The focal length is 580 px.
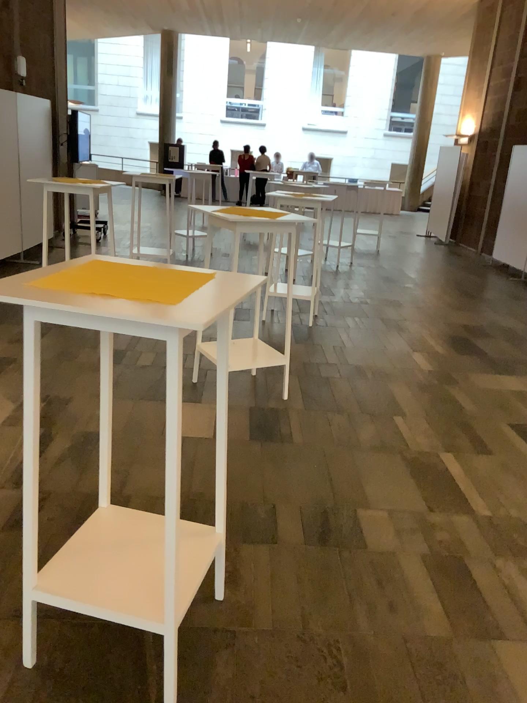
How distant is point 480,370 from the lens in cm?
463

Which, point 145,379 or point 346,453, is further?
point 145,379

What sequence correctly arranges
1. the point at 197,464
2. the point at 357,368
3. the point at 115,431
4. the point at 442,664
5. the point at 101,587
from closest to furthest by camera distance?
the point at 101,587 → the point at 442,664 → the point at 197,464 → the point at 115,431 → the point at 357,368

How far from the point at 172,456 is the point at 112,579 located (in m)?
0.51

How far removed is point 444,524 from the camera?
2.66 m

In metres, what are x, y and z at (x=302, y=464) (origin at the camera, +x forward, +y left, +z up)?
(3.07, -0.20, -0.60)

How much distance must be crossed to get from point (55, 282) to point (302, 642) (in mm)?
1399

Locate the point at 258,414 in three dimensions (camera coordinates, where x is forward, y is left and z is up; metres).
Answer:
(3.56, 0.04, -0.40)

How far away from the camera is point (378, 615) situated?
82.4 inches

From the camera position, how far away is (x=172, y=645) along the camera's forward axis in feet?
5.30

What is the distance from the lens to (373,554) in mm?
2418

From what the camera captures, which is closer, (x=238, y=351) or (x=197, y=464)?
(x=197, y=464)

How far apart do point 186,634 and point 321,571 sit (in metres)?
0.61

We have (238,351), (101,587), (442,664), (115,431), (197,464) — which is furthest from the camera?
(238,351)

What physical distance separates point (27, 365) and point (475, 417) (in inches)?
120

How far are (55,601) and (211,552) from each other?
1.63 feet

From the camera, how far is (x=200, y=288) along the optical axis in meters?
1.54

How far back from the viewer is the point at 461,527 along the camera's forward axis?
2643 mm

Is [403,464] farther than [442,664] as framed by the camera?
Yes

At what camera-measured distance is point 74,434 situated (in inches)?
126

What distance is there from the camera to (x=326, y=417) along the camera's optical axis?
11.9ft

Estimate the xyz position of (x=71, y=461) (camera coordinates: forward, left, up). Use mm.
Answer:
(2900, 959, -555)

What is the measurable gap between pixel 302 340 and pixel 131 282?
3.48 metres
